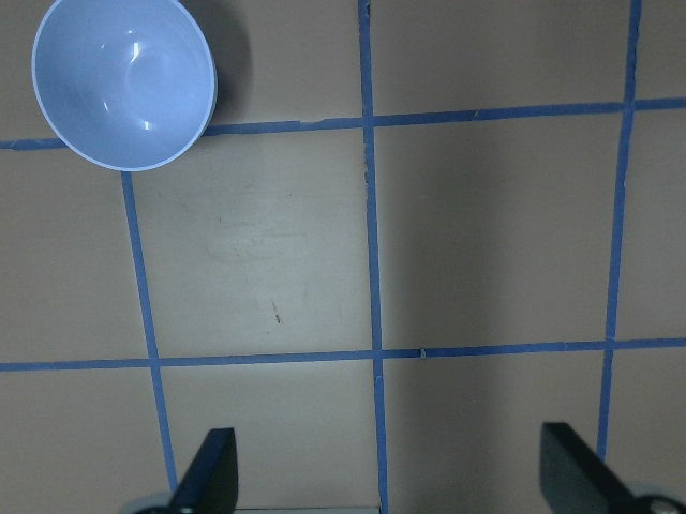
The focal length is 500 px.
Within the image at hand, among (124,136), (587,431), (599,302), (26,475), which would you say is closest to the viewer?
(124,136)

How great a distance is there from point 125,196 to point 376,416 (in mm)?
349

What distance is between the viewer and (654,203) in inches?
18.75

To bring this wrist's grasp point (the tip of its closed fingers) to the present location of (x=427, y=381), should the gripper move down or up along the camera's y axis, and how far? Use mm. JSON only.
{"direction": "down", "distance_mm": 74}

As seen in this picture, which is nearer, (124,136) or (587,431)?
(124,136)

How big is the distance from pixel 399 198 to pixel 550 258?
0.163 meters

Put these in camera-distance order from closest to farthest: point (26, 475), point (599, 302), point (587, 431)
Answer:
1. point (599, 302)
2. point (587, 431)
3. point (26, 475)

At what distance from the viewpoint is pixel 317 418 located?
0.548 metres

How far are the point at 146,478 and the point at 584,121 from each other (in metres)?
0.604

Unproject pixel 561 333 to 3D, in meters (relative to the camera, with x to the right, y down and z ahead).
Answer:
(0.223, 0.077, 0.515)

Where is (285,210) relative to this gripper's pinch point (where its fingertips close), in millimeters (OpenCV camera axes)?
(-72, -106, 333)

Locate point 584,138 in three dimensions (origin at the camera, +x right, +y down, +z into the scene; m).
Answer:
(0.225, -0.113, 0.467)

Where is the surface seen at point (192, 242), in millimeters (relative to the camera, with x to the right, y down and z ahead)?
(-156, -17, 505)

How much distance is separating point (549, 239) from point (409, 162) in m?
0.158

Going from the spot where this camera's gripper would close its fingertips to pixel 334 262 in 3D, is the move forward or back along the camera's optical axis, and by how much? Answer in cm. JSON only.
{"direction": "forward", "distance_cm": 34.5}

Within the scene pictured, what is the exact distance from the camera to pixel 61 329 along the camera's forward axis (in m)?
0.532

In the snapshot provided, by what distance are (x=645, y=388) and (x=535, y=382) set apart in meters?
0.115

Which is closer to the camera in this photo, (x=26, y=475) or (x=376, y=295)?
(x=376, y=295)

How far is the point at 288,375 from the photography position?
1.762 ft

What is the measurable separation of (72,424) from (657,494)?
0.664 metres

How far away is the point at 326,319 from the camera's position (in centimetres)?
52.0

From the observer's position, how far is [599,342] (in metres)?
0.515

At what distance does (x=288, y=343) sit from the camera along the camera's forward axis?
0.528 metres

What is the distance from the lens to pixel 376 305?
51.4 centimetres

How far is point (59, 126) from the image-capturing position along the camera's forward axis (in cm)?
42.2

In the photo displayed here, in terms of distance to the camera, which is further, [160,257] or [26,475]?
[26,475]

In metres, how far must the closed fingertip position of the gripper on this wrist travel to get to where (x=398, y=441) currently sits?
0.420
